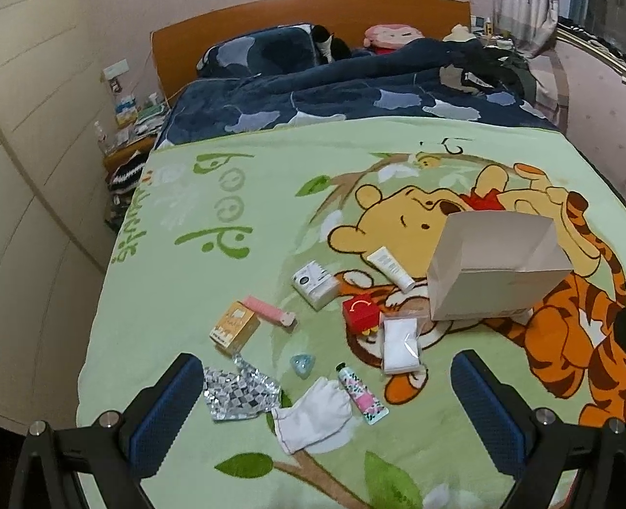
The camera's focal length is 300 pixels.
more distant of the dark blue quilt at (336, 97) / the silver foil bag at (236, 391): the dark blue quilt
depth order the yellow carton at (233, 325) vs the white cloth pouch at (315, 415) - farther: the yellow carton
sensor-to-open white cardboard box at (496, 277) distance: 13.9in
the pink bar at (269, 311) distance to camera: 20.3in
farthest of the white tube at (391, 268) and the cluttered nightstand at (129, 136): the cluttered nightstand
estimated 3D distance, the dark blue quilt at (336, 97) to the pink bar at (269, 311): 35.7in
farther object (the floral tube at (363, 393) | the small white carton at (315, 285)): the small white carton
